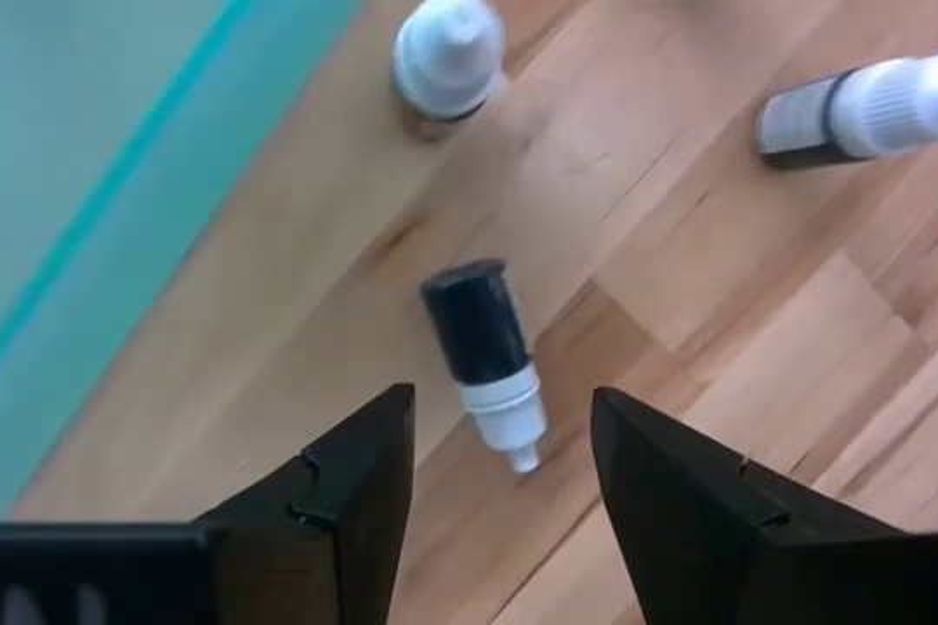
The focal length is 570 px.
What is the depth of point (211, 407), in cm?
12.8
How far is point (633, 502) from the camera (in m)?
0.087
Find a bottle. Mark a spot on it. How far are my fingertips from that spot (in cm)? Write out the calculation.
Where the fingertips would meet: at (515, 417), depth ≈ 11.0 cm
Bottle: at (897, 105), depth ≈ 9.9 cm
Forward = object depth − fingertip depth = 9.9 − 11.0 = -1.1 cm
Right of the fingertips ≈ 6.7 cm
Down from the fingertips ≈ -5.7 cm
Total distance = √(forward² + right² + down²) = √((-1.1)² + 6.7² + (-5.7)²) = 8.9 cm
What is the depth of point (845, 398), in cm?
15.0
